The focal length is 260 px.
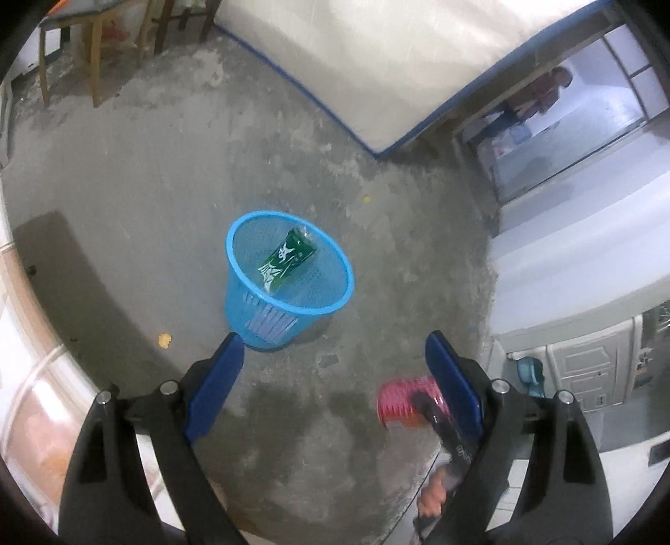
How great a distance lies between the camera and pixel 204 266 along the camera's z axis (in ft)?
1.929

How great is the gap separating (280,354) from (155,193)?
560mm

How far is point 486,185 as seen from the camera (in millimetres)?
2025

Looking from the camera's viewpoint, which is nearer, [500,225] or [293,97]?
[293,97]

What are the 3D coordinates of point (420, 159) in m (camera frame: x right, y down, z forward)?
(0.504, -0.648, 1.385)

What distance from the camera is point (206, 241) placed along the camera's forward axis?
61.0cm

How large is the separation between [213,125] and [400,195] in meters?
0.842

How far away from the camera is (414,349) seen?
2.837ft

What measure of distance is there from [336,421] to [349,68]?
1311 mm

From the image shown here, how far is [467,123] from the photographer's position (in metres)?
1.785

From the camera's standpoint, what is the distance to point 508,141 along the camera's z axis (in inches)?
91.06

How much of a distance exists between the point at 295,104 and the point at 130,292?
99.2 cm

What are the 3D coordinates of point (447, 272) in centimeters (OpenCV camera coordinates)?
(52.1, 2.0, 112.8)

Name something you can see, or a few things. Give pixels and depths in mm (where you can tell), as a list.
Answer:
- can (398, 403): 260 mm
- green-labelled plastic bottle (289, 258): 498 mm
- blue mesh waste basket (251, 302)

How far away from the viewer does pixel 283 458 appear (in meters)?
0.517

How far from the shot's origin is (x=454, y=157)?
1.770 m

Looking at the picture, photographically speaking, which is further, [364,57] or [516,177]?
[516,177]

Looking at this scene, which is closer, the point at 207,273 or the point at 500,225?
the point at 207,273
